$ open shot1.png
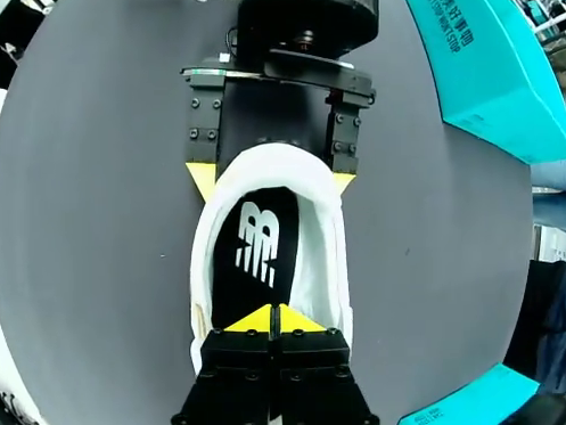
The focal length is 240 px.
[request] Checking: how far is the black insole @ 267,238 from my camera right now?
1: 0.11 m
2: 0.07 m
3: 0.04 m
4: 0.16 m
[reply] 4: 0.16 m
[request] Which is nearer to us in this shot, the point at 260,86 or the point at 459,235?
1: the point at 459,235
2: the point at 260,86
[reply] 2: the point at 260,86
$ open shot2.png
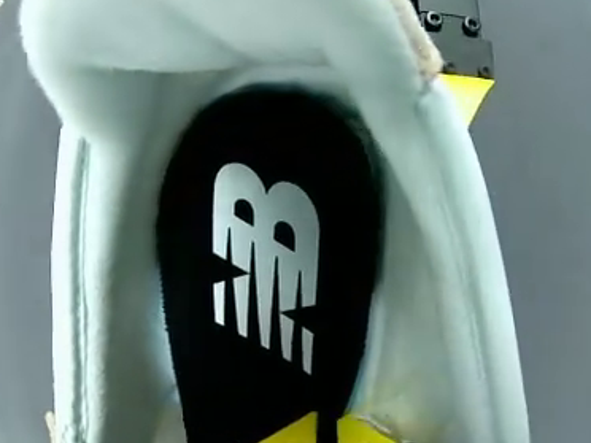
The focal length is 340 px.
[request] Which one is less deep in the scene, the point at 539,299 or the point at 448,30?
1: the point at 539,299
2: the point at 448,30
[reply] 2: the point at 448,30
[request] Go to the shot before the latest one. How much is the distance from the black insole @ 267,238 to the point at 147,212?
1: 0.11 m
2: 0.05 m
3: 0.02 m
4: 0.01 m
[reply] 1: 0.11 m
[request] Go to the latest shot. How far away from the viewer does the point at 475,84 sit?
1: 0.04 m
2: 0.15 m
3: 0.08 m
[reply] 3: 0.08 m
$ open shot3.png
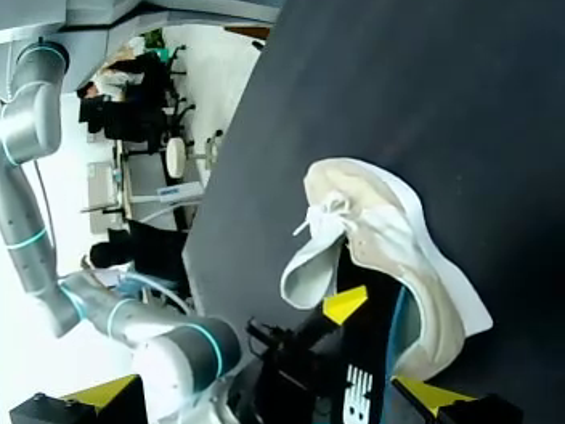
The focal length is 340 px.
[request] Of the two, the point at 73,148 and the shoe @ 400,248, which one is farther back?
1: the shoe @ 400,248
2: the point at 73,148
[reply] 2: the point at 73,148
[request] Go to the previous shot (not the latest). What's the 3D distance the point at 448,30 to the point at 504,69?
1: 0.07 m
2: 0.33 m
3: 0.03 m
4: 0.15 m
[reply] 1: 0.07 m
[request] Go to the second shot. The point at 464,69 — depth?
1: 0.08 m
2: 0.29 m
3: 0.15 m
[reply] 1: 0.08 m
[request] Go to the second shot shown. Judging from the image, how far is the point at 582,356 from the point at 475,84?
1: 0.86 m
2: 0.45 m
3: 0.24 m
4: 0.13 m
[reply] 4: 0.13 m
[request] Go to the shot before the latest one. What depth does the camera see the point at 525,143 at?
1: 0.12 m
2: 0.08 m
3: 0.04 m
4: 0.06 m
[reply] 1: 0.12 m
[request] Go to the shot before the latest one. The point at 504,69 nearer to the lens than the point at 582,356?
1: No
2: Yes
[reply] 1: No
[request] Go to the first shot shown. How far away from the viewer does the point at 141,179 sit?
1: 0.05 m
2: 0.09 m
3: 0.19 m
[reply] 3: 0.19 m
